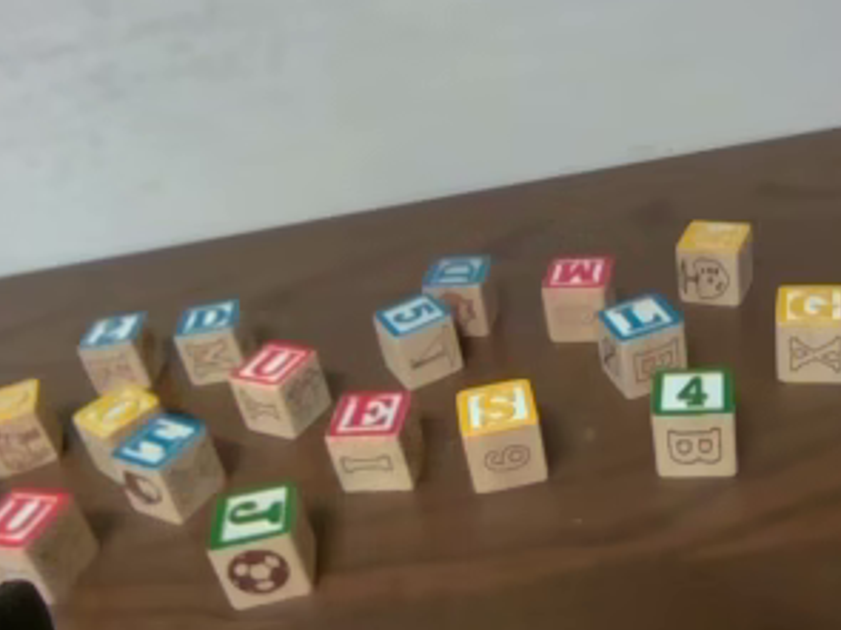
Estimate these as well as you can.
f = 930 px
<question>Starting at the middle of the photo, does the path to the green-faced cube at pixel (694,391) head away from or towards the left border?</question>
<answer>Away from</answer>
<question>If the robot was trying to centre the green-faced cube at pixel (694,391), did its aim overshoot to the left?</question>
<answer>Yes</answer>
